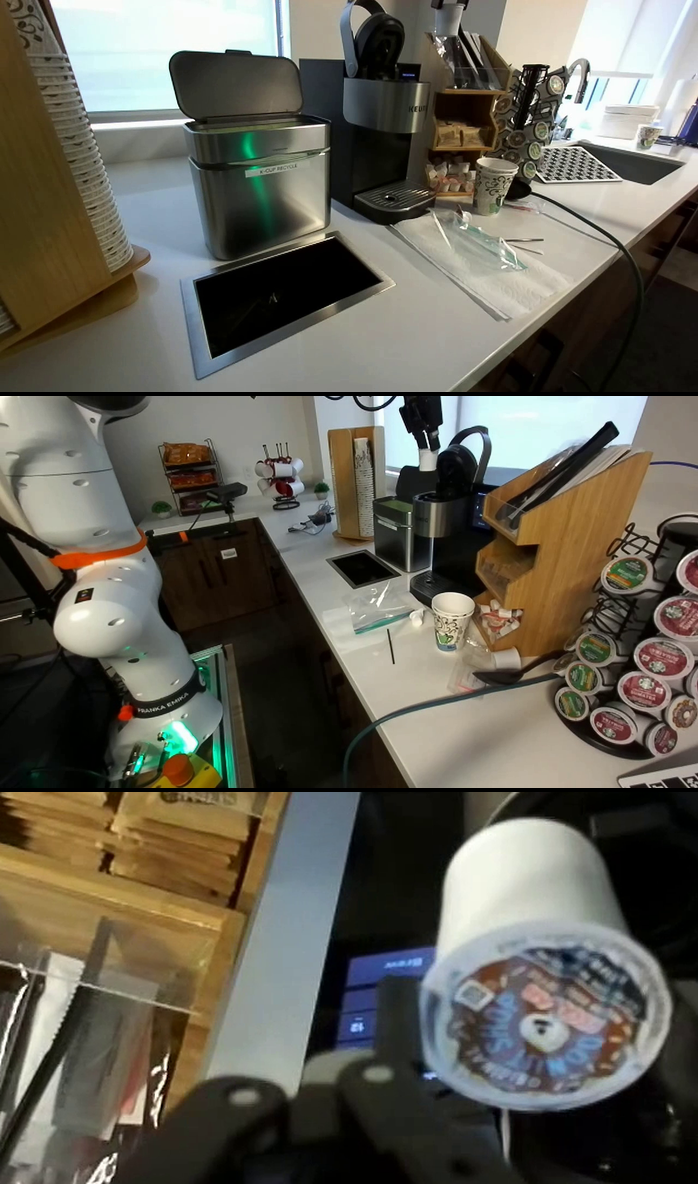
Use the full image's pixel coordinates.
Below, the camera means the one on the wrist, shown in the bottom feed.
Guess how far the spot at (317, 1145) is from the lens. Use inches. Roughly 4.7 inches
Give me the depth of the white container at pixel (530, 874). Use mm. Roughly 160 millimeters
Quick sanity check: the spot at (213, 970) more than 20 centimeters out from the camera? Yes
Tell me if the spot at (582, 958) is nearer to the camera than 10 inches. Yes
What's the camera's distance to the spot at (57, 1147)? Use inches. Roughly 13.5 inches
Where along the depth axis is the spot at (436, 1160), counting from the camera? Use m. Roughly 0.098 meters
